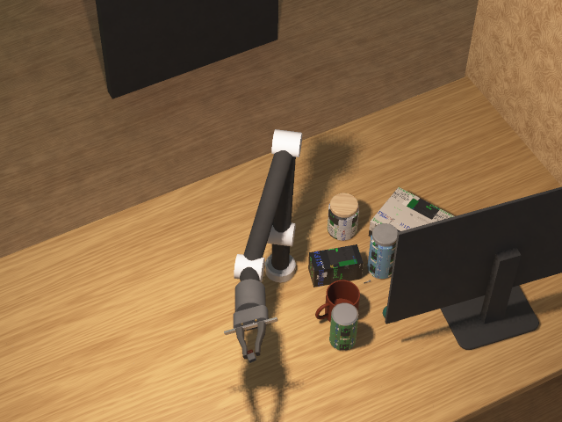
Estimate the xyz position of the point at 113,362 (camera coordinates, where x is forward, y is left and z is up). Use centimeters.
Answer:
(309.3, 41.2, -37.3)

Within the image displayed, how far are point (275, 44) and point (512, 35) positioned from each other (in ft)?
4.92

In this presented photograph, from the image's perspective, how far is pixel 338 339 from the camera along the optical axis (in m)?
3.08

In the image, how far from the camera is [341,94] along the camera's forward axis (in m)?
4.59

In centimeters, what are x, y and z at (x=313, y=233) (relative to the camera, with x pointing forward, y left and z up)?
(334.9, -8.6, -6.0)

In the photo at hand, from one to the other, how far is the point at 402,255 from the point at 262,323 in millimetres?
352

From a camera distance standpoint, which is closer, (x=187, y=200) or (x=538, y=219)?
(x=538, y=219)

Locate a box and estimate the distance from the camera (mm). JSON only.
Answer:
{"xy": [335, 265], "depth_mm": 3196}

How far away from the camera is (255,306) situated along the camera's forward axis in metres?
2.86

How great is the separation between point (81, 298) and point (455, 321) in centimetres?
95.3

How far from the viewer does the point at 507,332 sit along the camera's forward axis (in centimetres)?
315.1

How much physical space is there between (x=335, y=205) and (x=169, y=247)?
0.46 m

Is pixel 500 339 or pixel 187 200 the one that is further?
pixel 187 200

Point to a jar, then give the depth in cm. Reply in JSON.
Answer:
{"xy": [342, 216], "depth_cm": 325.5}

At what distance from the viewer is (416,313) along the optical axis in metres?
3.06

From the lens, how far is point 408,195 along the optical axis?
10.991 ft

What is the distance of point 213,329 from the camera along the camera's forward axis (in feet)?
10.36

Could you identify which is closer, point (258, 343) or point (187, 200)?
point (258, 343)

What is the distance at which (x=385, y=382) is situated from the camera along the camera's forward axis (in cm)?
306.8
